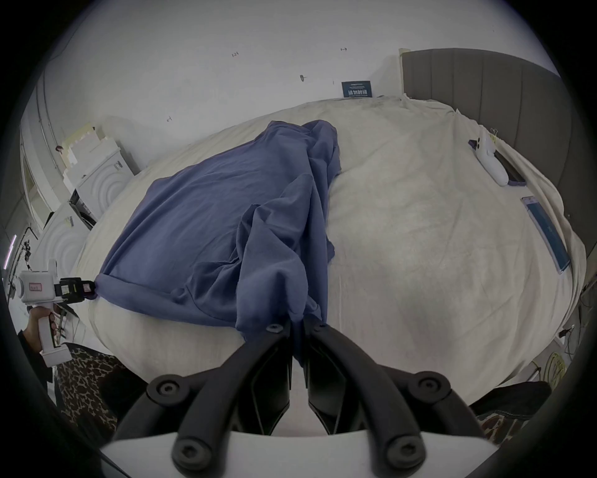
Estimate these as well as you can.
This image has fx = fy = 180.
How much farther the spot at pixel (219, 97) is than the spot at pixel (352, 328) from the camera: 67.9 cm.
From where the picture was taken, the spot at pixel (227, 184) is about 28.6 cm away.
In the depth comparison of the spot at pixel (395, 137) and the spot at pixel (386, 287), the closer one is the spot at pixel (386, 287).
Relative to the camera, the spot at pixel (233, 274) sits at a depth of 16.1 cm.
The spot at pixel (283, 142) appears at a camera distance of 29.1 cm.
